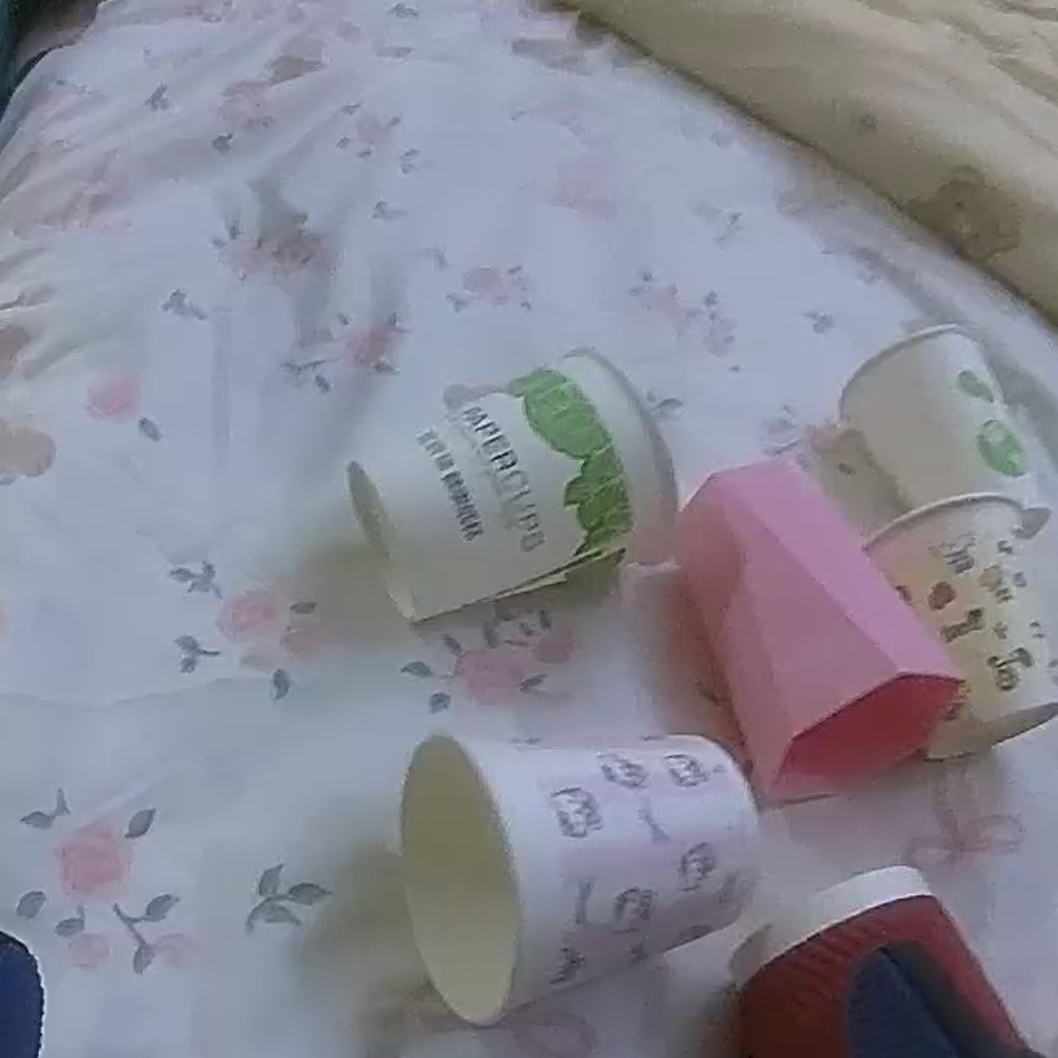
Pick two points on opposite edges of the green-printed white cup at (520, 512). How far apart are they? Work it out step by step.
True size ≈ 6.2 cm
Edge pixels: (479, 390), (546, 590)
Size in pixels = √((546 − 479)² + (590 − 390)²) = 211 px
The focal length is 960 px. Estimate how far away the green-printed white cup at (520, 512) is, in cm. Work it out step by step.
Depth = focal length × true size / size in pixels = 960 × 6.2 / 211 = 28.2 cm
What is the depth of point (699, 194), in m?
0.466
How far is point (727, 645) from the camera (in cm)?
27.8
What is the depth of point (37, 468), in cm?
28.2
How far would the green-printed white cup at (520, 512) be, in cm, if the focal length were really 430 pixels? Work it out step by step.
Depth = focal length × true size / size in pixels = 430 × 6.2 / 211 = 12.6 cm
